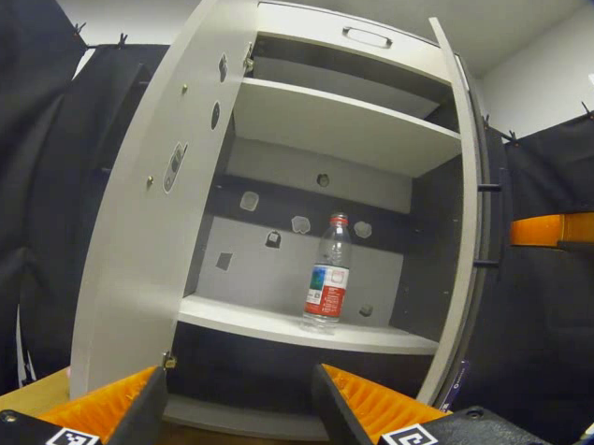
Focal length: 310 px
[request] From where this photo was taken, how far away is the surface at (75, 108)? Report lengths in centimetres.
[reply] 73.3
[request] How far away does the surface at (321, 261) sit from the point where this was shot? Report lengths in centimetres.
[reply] 49.5
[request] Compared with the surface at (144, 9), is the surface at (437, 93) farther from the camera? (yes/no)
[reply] no
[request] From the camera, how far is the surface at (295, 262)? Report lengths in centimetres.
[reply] 70.3
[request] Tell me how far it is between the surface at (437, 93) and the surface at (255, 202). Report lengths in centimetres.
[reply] 53.3
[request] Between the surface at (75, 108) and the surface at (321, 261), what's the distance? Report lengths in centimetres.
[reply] 95.6
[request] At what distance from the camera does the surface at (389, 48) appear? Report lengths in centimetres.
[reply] 52.6
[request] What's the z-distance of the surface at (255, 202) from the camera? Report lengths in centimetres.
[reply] 69.9
